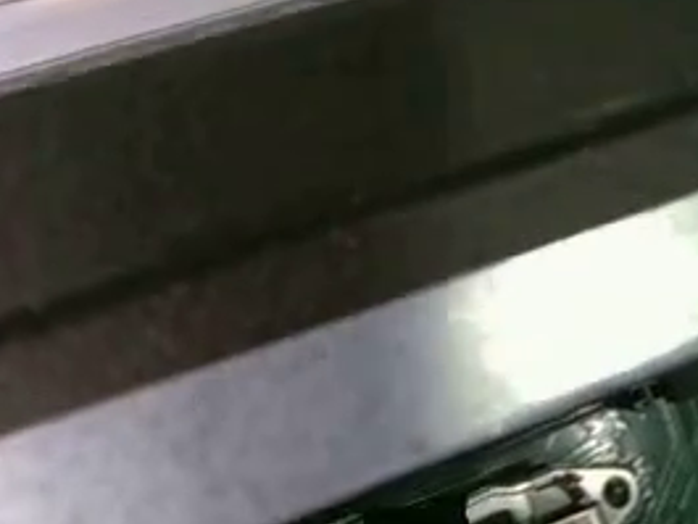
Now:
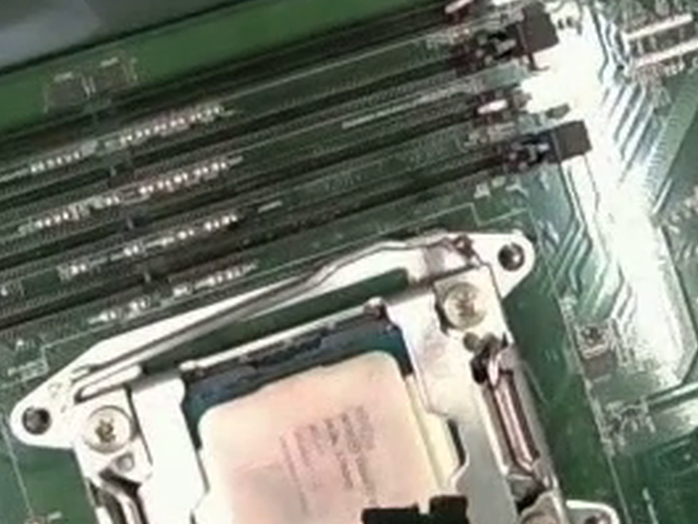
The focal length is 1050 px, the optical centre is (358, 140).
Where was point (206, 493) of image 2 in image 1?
out of view
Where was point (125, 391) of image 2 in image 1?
out of view
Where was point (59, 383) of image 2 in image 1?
out of view
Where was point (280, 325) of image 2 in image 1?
out of view
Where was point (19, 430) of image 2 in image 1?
out of view
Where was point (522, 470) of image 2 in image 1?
out of view
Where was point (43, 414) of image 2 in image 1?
out of view
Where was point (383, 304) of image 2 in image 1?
out of view
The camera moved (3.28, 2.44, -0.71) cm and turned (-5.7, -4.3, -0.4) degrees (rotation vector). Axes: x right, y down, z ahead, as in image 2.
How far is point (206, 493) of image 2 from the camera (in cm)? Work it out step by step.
In image 1: out of view, so can't triangulate
Estimated depth ≈ 18.9 cm
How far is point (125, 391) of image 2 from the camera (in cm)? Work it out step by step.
In image 1: out of view, so can't triangulate
Estimated depth ≈ 19.0 cm
